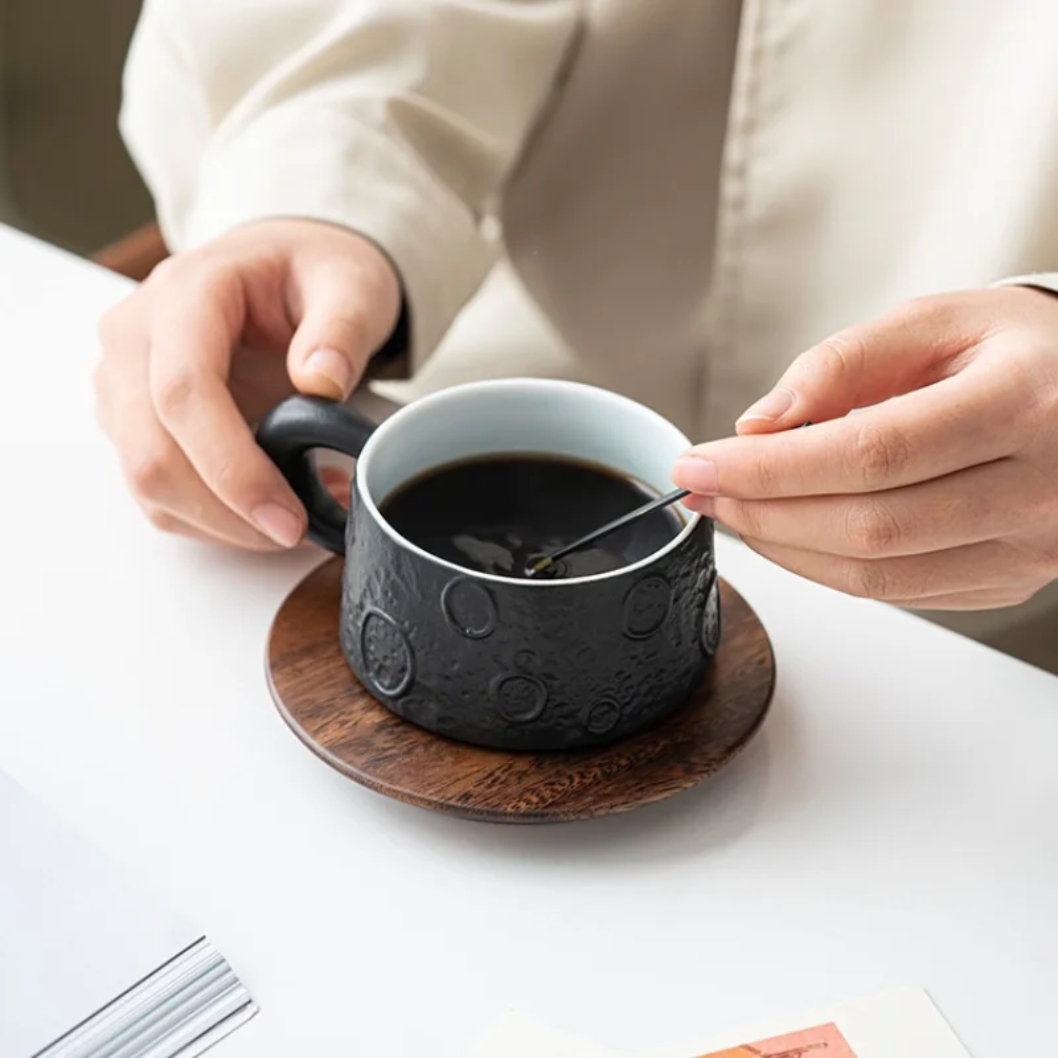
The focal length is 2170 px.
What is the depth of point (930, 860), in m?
0.553
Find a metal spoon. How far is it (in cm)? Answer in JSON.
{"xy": [610, 528], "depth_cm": 55.5}
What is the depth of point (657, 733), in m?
0.560
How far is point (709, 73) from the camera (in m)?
0.822
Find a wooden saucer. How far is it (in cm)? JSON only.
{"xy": [509, 774], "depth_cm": 54.4}
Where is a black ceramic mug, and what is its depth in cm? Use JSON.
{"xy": [492, 616], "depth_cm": 52.7}
